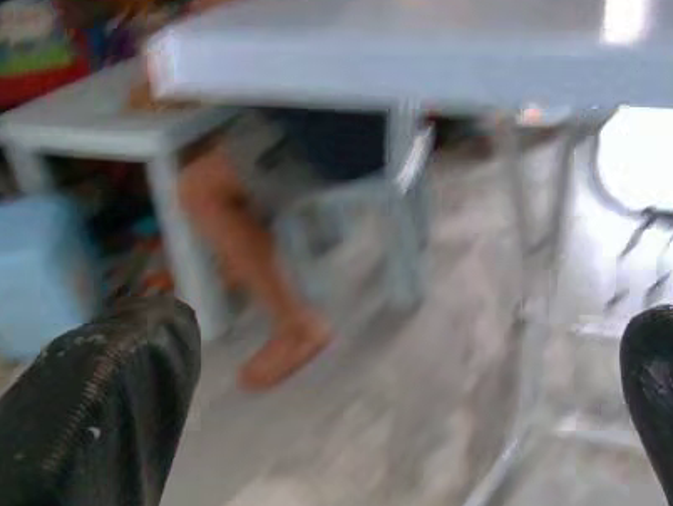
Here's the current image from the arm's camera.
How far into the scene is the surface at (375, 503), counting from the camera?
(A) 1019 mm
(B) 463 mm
A
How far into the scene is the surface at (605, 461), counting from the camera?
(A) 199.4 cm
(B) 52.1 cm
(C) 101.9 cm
C
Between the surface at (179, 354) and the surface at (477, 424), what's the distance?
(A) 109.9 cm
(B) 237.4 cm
A
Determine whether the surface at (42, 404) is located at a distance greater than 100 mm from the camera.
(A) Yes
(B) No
B
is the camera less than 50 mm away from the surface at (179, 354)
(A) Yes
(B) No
B
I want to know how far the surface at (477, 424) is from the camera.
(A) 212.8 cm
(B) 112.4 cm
B
